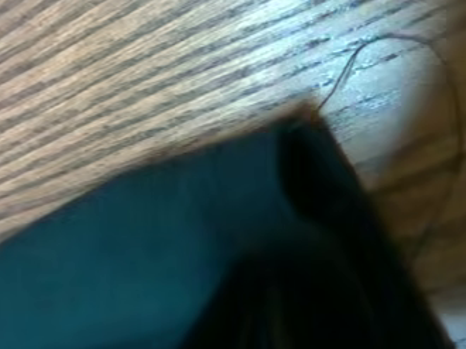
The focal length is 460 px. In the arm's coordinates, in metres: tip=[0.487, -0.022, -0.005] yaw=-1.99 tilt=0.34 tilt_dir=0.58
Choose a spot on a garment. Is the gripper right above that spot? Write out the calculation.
Garment: at (216, 264)
Where the gripper would land: (260, 282)
Offset right in the picture ~ -0.010 m
Offset up in the picture ~ 0.002 m
Picture right, in the arm's axes = (cos(yaw), sin(yaw)) = (cos(-1.99), sin(-1.99)) = (-0.407, -0.913)
Picture up, in the arm's axes = (-sin(yaw), cos(yaw)) = (0.913, -0.407)
Move = offset right * picture right + offset up * picture up = -0.010 * (-0.407, -0.913) + 0.002 * (0.913, -0.407) = (0.006, 0.008) m
New position = tip + move = (0.487, -0.022) + (0.006, 0.008) = (0.493, -0.014) m
Length of the move = sqrt(0.006**2 + 0.008**2) = 0.010 m
Lined up (within 0.02 m)? 0.010 < 0.02, so yes
